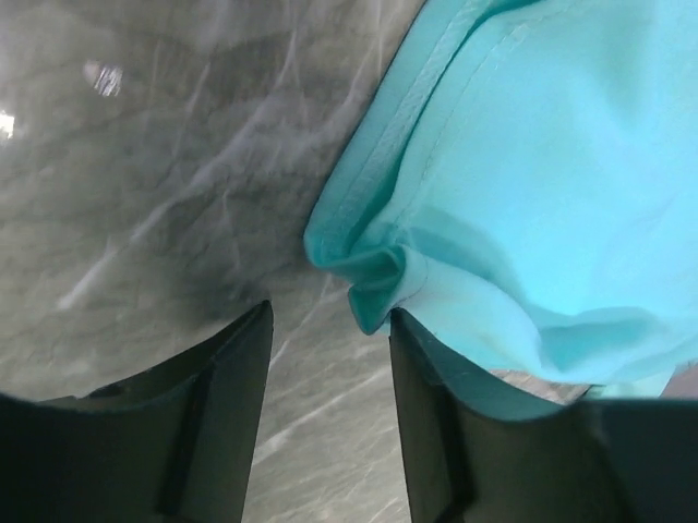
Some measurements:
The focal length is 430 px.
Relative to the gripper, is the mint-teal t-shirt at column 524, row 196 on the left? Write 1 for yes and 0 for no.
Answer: 0
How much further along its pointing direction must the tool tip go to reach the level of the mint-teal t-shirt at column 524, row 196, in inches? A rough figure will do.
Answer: 2 inches.
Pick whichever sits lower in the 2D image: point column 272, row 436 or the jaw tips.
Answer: Point column 272, row 436.
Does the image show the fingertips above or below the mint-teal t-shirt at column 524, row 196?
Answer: Below.
